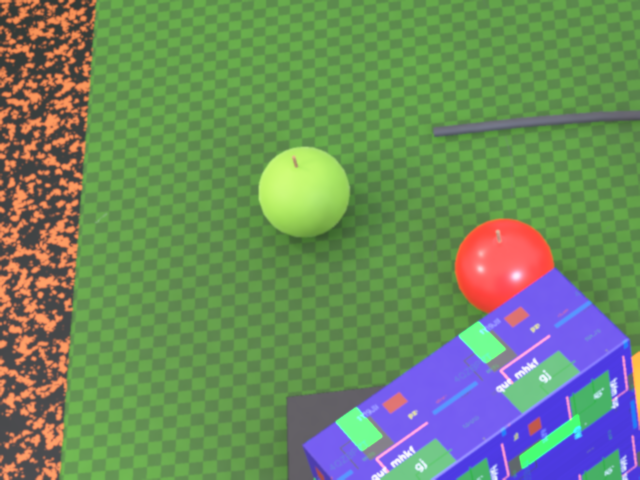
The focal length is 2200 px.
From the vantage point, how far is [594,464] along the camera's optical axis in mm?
1178

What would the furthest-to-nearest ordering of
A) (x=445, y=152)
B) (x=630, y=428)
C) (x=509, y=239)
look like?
(x=445, y=152), (x=509, y=239), (x=630, y=428)

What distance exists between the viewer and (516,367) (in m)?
1.11

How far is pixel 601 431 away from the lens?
3.804ft

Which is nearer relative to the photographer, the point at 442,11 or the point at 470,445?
the point at 470,445

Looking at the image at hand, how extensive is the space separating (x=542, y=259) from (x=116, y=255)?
300mm

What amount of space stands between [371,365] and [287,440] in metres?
0.09

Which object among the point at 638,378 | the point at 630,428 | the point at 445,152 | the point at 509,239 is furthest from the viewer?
the point at 445,152

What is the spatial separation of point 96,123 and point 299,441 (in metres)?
0.33

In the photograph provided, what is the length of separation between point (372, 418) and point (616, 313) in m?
0.32

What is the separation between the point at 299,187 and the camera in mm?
1427

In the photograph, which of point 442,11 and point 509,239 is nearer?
point 509,239

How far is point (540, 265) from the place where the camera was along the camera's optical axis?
1.37m

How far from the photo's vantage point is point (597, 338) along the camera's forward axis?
1.12 metres

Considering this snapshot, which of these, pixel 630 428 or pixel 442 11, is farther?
pixel 442 11

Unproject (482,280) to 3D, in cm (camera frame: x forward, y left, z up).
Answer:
(136.5, -10.1, -2.5)

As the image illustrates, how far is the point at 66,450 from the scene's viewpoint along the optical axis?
1.40 meters

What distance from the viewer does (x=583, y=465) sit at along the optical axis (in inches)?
46.13

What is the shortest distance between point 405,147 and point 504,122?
69 millimetres

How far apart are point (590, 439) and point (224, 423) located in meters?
0.31

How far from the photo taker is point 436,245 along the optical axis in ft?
4.74

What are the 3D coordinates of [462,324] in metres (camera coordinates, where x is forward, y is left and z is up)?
(1.405, -0.091, -0.054)

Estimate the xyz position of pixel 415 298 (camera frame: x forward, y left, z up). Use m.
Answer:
(1.423, -0.062, -0.038)
